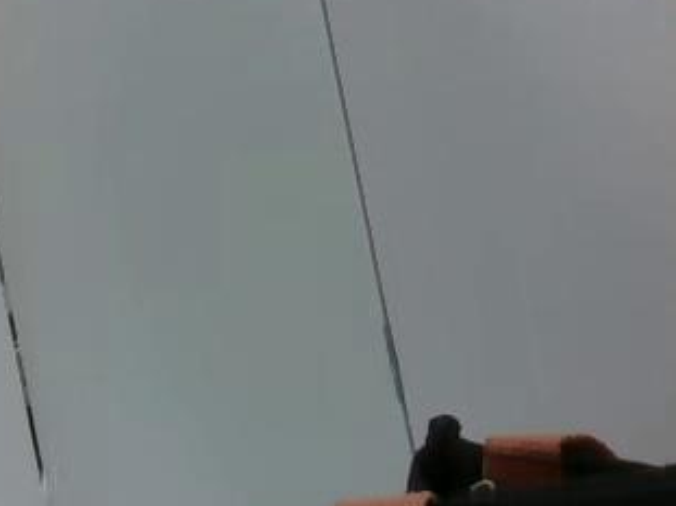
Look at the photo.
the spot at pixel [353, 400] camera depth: 31.5 in
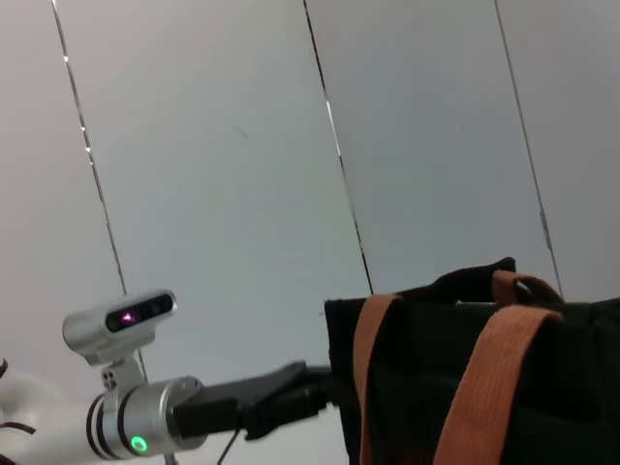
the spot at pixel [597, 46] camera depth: 23.3 in
